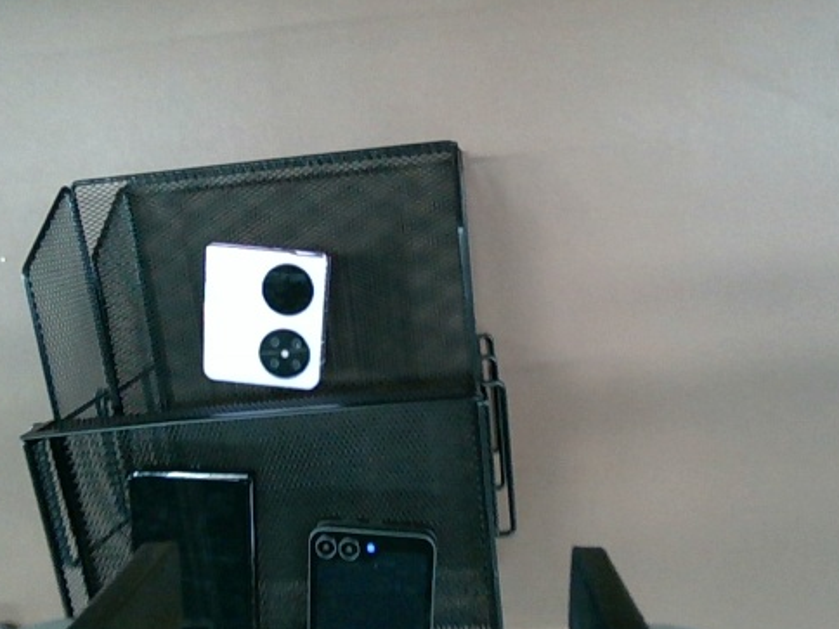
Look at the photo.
1. Please tell me the depth of the flip phone as seen from the camera. (in cm)
roughly 38.0 centimetres
2. what's the forward distance to the rack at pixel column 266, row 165 from the fingertips along the gripper's axis
(in cm)
roughly 31.9 centimetres
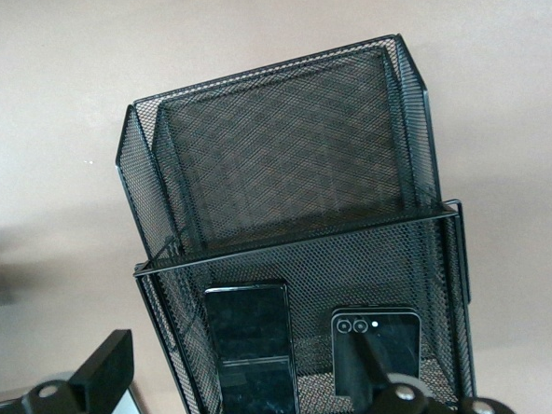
3. Please tell me the depth of the basket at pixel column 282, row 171 as seen from the camera. (in cm)
roughly 40.5 centimetres
4. what's the forward distance to the slab phone from the fingertips along the gripper's axis
(in cm)
roughly 14.4 centimetres
